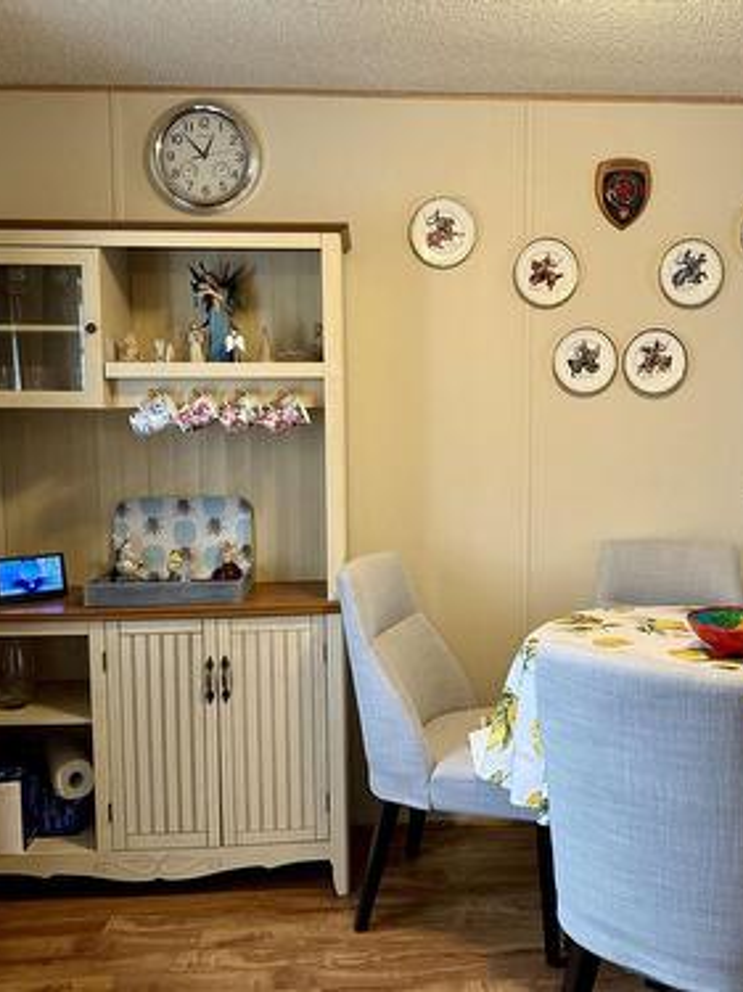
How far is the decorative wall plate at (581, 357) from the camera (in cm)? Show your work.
Edges: (585, 327), (585, 396)
Real span ≈ 22.5 cm
Span in the image = 396 − 327 = 69 px
Focal length ≈ 900 px
Depth = focal length × real span ÷ span in the image = 900 × 22.5 ÷ 69 = 293.5 cm
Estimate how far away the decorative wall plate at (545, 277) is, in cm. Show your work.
Edges: (545, 237), (545, 308)
Real span ≈ 22.9 cm
Span in the image = 308 − 237 = 71 px
Depth = focal length × real span ÷ span in the image = 900 × 22.9 ÷ 71 = 290.3 cm
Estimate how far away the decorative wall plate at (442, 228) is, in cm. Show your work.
Edges: (442, 196), (442, 269)
Real span ≈ 23.0 cm
Span in the image = 269 − 196 = 73 px
Depth = focal length × real span ÷ span in the image = 900 × 23.0 ÷ 73 = 283.6 cm
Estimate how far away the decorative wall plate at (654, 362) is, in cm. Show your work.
Edges: (654, 327), (654, 397)
Real span ≈ 22.8 cm
Span in the image = 397 − 327 = 70 px
Depth = focal length × real span ÷ span in the image = 900 × 22.8 ÷ 70 = 293.1 cm
